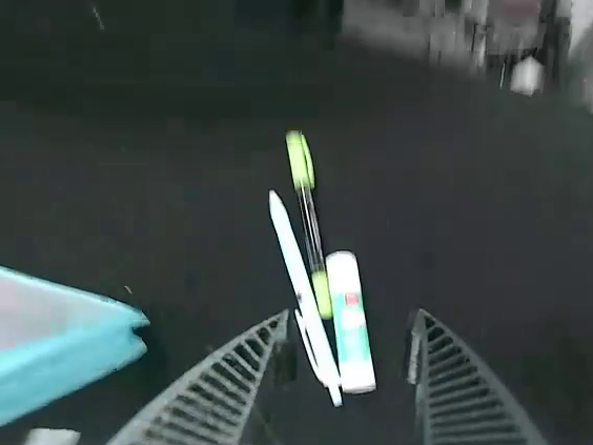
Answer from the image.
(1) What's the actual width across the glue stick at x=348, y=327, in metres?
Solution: 0.019 metres
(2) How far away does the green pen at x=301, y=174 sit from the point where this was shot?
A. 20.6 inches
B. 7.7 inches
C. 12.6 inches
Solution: C. 12.6 inches
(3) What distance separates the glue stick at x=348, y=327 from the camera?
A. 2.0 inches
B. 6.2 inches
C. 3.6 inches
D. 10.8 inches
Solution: D. 10.8 inches
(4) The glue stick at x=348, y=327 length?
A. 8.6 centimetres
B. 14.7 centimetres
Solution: A. 8.6 centimetres
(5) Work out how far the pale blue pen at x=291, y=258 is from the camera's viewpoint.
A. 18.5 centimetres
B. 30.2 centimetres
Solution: B. 30.2 centimetres
